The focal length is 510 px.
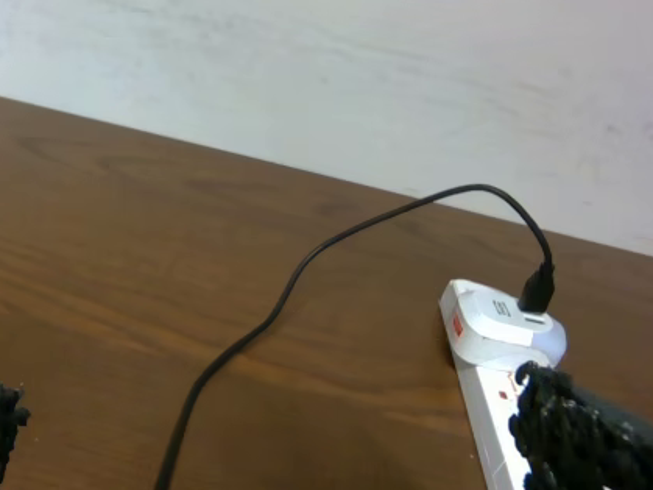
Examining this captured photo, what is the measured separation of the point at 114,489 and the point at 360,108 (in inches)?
18.25

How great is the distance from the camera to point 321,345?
0.354 m

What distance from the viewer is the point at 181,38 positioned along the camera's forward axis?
1.782 ft

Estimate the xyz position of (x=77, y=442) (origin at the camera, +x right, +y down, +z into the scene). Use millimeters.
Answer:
(-128, 102, 244)

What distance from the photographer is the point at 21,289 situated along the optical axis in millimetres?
323

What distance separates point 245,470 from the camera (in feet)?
0.848

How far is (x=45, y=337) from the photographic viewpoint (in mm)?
294

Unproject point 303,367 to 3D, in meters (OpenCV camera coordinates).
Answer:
(-0.016, 0.080, 0.332)

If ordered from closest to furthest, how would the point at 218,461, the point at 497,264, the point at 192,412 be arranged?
the point at 218,461
the point at 192,412
the point at 497,264

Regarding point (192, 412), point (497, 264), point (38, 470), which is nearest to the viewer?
point (38, 470)

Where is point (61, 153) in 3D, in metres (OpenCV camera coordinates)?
(-0.279, -0.097, 0.500)

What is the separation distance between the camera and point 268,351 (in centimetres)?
33.5

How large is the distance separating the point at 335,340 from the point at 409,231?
7.94 inches

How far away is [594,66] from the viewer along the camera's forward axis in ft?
1.810

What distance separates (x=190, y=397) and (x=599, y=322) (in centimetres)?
38.8

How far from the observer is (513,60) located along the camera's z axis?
0.550 m

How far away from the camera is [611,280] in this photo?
0.580m

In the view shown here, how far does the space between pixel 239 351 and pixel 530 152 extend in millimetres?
430

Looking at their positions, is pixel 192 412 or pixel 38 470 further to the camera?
pixel 192 412

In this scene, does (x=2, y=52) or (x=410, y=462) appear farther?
(x=2, y=52)

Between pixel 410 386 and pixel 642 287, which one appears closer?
pixel 410 386

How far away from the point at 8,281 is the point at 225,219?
19.4cm

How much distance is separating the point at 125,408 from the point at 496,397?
0.222 metres
